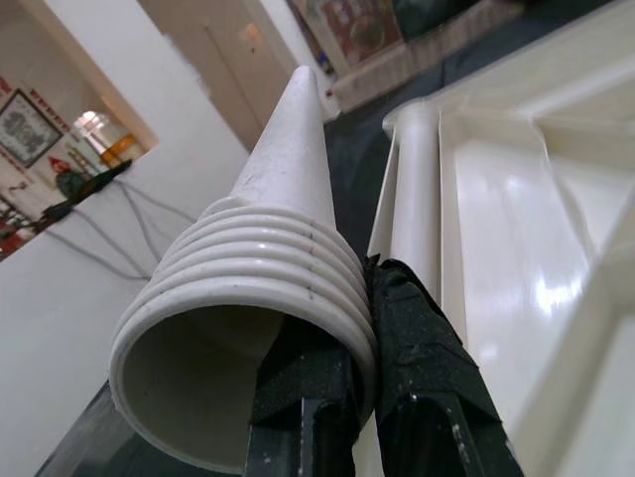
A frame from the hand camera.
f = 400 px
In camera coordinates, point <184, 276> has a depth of 2.5in.
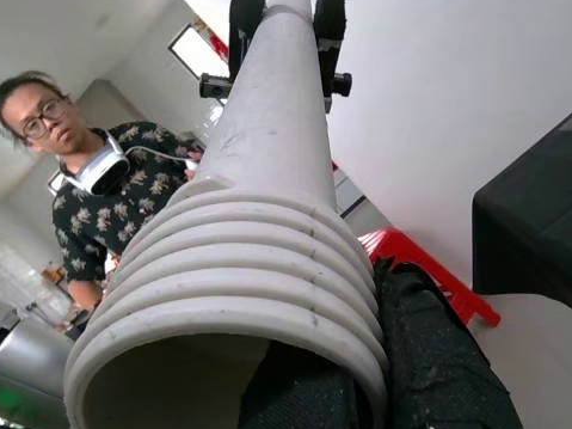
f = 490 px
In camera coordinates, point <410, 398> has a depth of 2.3in.
